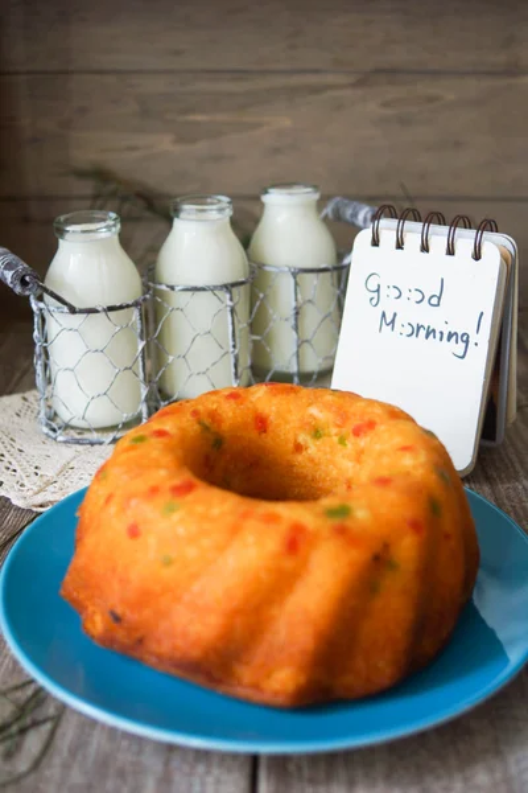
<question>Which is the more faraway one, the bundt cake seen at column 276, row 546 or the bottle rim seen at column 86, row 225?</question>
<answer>bottle rim</answer>
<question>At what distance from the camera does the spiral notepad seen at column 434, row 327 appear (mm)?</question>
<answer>781</answer>
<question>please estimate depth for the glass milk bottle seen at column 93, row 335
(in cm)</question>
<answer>82.0</answer>
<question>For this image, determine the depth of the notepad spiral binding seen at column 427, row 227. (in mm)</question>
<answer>779</answer>
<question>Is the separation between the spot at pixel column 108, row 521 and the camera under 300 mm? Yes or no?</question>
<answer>no</answer>
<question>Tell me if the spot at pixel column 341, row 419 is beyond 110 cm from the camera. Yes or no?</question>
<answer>no</answer>
